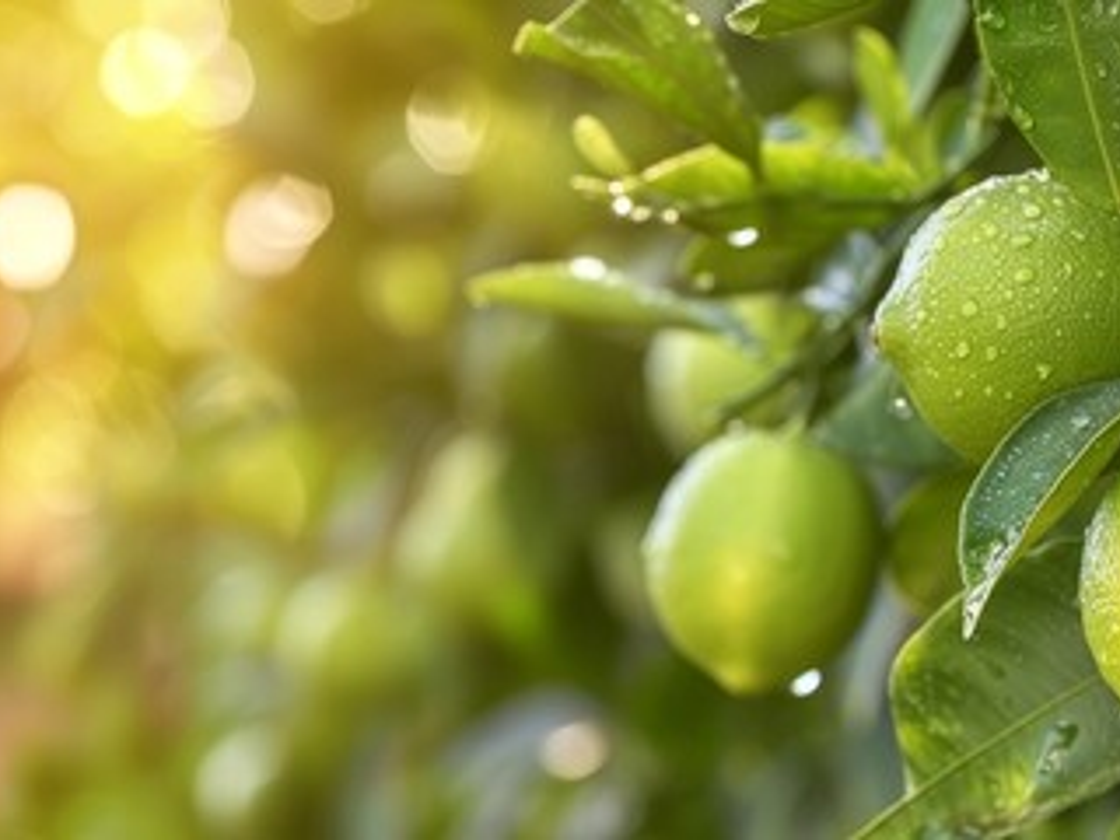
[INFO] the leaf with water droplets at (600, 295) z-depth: 75.3 cm
